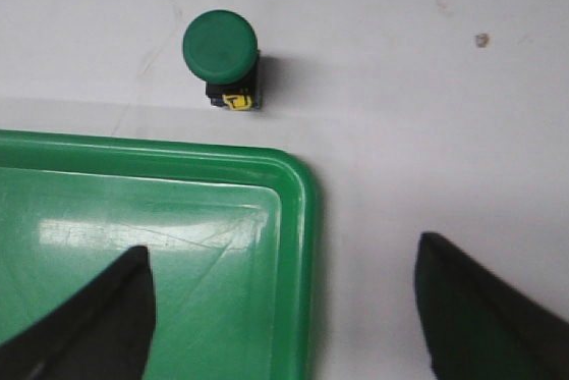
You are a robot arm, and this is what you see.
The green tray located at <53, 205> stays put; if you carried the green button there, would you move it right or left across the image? left
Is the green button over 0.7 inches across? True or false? true
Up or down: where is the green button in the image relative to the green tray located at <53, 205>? up
